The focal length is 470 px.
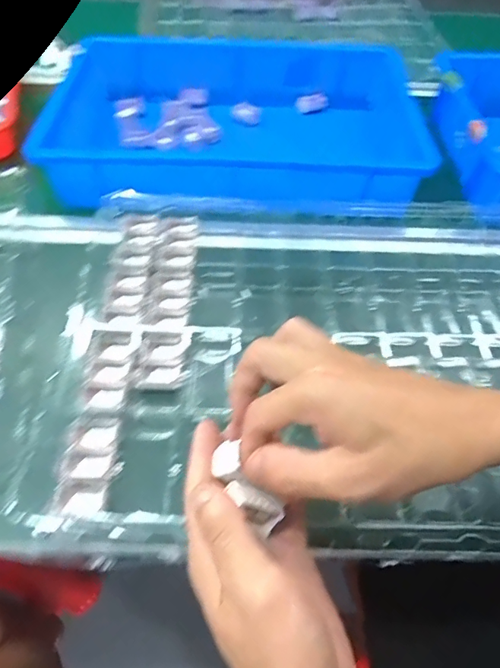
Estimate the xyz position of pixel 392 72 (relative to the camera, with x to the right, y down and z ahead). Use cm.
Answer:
(19.1, -35.1, 62.9)

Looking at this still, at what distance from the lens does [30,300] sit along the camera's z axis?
436 millimetres

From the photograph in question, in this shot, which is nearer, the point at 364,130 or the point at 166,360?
the point at 166,360

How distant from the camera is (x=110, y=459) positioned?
34.4 centimetres

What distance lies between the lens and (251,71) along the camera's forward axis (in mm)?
689

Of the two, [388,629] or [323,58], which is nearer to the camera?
[388,629]

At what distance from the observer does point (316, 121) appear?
0.669 meters

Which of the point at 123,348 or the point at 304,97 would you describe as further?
the point at 304,97

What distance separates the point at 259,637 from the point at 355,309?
33.1cm

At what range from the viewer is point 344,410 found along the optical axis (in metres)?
0.223

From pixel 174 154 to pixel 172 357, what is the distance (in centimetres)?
32.2

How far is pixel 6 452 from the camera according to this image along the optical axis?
0.341 meters

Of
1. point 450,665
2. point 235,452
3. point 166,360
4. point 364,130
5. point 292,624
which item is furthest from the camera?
point 364,130

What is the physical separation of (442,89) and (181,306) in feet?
1.852

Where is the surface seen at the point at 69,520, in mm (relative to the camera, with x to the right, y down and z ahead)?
(-120, 124, 311)

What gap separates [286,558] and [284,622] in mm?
66

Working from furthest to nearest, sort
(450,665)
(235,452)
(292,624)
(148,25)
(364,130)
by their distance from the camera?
(148,25)
(364,130)
(450,665)
(235,452)
(292,624)

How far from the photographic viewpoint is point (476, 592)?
0.484m

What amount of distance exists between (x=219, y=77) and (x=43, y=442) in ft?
1.943

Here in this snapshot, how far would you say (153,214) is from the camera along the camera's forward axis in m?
0.496

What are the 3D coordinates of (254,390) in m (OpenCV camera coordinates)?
(0.003, 0.034, 0.280)

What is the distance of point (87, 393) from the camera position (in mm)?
372

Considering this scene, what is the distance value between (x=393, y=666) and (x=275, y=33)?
36.74 inches
